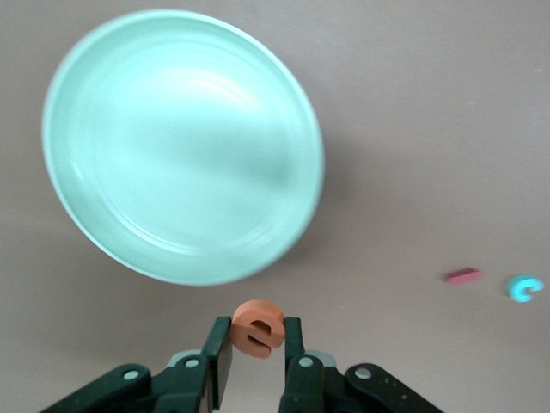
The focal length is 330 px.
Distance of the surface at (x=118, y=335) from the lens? around 32.6 centimetres
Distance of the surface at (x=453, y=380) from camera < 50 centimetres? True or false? true
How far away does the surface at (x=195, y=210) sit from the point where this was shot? around 27.4 centimetres
